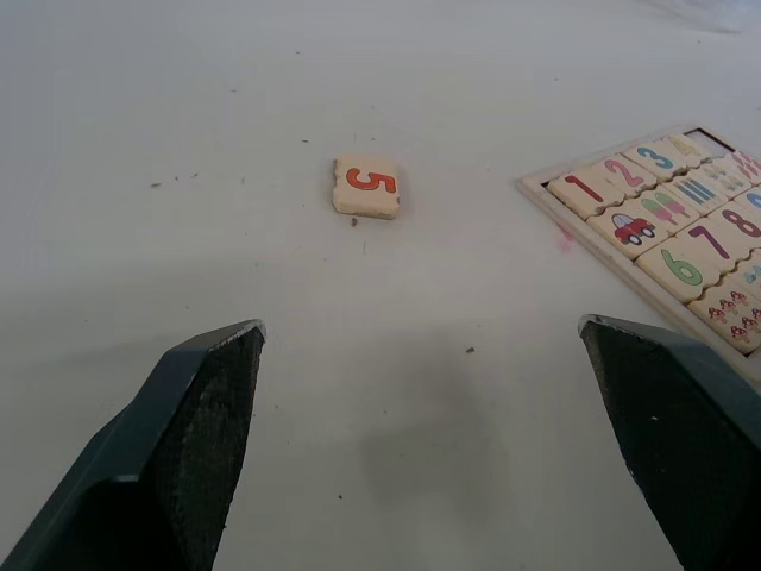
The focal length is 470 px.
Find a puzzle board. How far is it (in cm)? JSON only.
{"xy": [664, 205], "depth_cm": 23.8}
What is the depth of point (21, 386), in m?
0.116
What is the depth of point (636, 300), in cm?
19.2
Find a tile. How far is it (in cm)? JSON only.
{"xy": [365, 190], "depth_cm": 18.9}
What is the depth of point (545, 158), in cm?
24.8
